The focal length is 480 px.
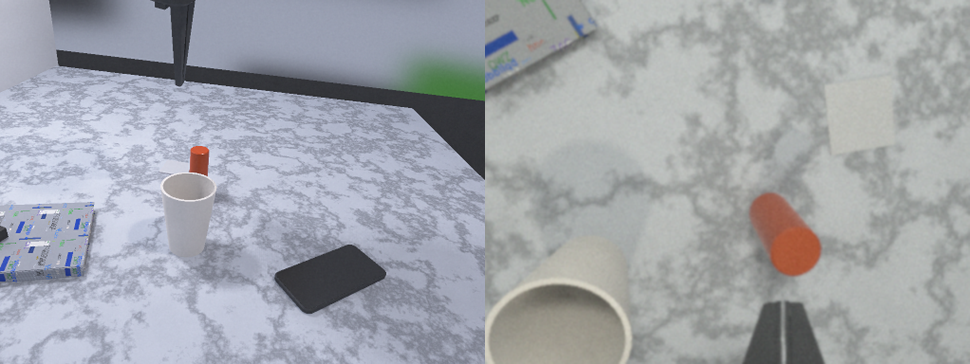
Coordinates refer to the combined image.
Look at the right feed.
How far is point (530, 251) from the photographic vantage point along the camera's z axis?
0.35m

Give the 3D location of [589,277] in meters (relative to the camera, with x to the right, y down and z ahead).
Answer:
(-0.073, 0.051, 0.265)

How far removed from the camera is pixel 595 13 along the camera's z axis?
32.2cm

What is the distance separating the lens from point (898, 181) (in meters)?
0.37

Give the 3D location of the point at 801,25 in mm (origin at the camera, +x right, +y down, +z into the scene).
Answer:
(52, -109, 335)

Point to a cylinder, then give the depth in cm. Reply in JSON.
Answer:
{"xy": [784, 235], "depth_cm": 27.4}

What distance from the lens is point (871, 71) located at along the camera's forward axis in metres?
0.35

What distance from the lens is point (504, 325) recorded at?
0.27m

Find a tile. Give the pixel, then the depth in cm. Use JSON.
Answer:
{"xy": [859, 115], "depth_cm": 35.0}

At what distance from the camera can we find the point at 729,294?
373mm

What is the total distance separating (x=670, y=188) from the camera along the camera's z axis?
351 millimetres

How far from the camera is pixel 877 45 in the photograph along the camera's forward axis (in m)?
0.34

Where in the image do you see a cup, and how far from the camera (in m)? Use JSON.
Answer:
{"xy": [563, 324], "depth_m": 0.325}
